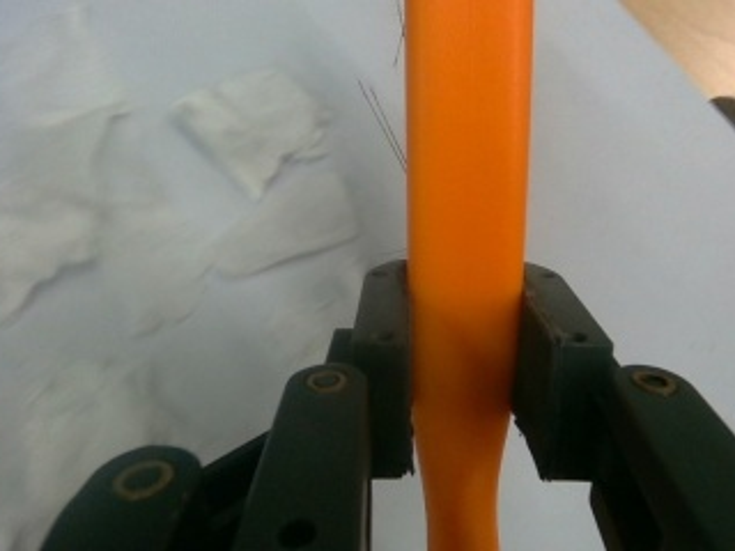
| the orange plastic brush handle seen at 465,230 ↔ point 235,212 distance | 13.4cm |
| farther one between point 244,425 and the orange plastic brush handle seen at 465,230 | Point 244,425 |
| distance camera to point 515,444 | 19.3cm |
